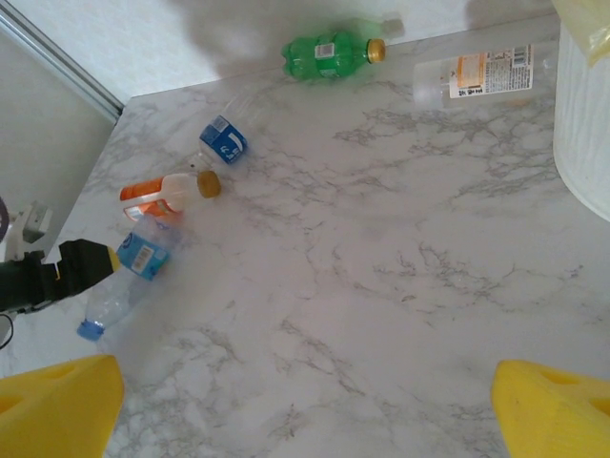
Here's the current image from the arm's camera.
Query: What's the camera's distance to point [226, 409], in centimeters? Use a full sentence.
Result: Relative to the camera, point [226, 409] sits at a depth of 42.2cm.
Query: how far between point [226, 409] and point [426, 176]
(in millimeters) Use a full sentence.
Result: The 3D distance between point [226, 409] and point [426, 176] comes to 355mm.
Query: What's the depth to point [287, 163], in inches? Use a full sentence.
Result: From where the picture was taken, point [287, 163] is about 21.8in away.
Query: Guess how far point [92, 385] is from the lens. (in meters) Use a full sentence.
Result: Point [92, 385] is at a depth of 0.083m.
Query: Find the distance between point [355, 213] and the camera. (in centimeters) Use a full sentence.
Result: From the lens, point [355, 213] is about 46.6cm away.
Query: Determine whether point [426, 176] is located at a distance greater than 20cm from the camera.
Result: Yes
